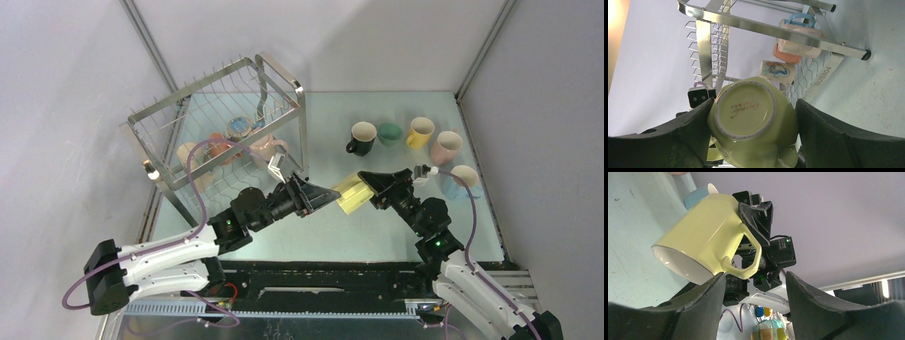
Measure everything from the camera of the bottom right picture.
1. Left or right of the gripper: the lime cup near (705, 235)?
left
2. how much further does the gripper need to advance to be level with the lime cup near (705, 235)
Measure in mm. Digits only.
34
